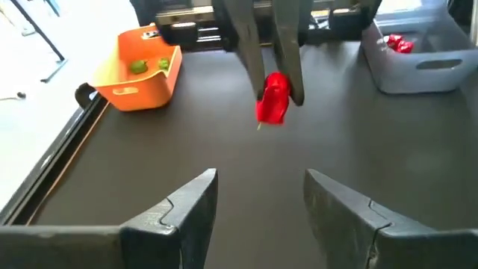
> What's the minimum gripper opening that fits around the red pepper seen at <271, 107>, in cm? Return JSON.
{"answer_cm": 1.6}
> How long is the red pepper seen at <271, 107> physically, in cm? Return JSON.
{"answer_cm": 3.3}
